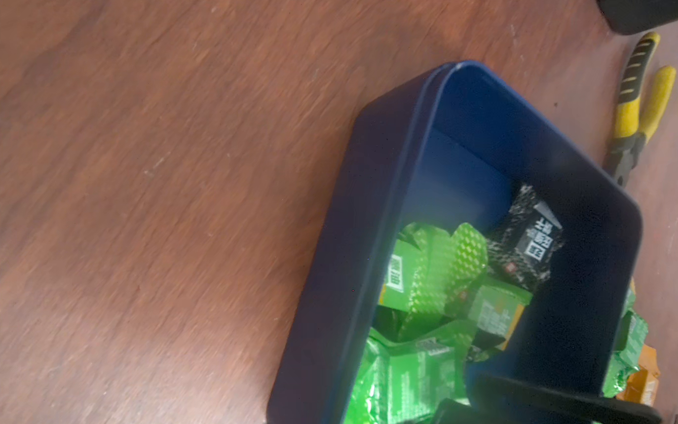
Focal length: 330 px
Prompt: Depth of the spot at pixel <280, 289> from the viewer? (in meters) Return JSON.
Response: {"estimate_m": 0.161}

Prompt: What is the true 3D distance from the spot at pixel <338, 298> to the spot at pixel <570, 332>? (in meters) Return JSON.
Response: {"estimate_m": 0.177}

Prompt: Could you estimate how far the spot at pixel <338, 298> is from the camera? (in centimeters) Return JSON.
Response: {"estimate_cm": 13.3}

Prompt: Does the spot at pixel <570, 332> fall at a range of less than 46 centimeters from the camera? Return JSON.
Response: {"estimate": true}

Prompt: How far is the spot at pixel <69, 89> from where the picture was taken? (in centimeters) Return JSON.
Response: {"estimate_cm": 12.6}

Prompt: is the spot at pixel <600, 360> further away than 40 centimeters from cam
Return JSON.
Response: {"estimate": false}

